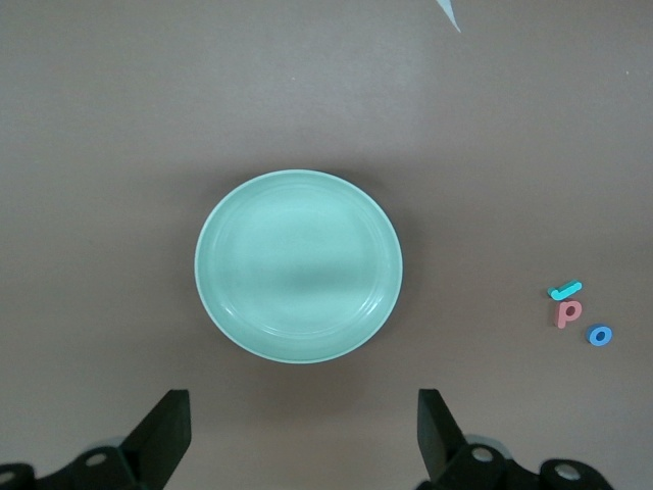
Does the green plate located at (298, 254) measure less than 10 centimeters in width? no
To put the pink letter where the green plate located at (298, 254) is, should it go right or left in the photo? left
